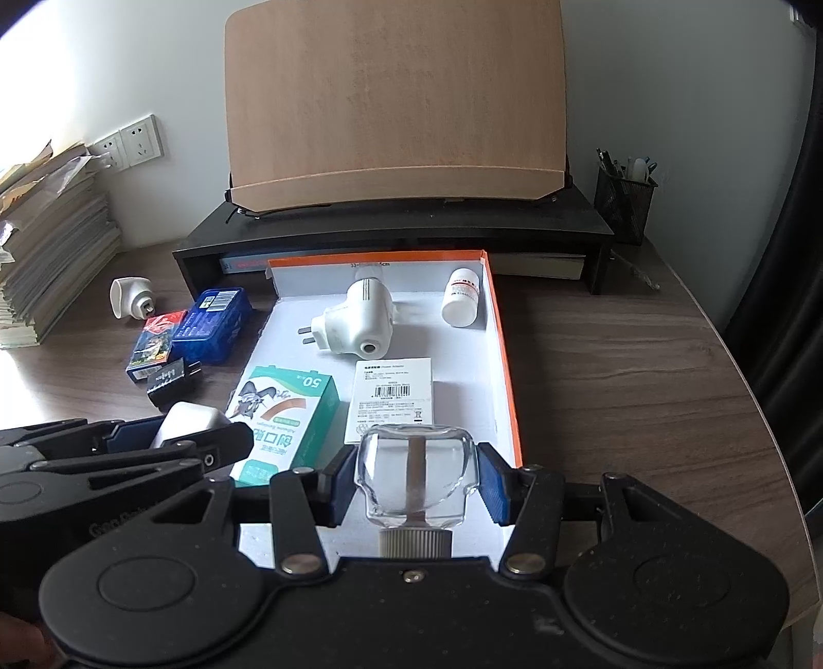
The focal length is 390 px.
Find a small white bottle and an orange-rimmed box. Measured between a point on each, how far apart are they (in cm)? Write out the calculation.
Small white bottle: at (461, 298), depth ≈ 33.5 cm
Orange-rimmed box: at (472, 395), depth ≈ 29.8 cm
Gap across the image ≈ 8.2 cm
Depth gap = 33.5 − 29.8 = 3.7 cm
Total distance = √(gap across the image² + depth gap²) = √(8.2² + 3.7²) = 9.0 cm
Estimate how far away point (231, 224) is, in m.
0.41
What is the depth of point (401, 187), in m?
0.38
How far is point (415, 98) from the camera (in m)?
0.34
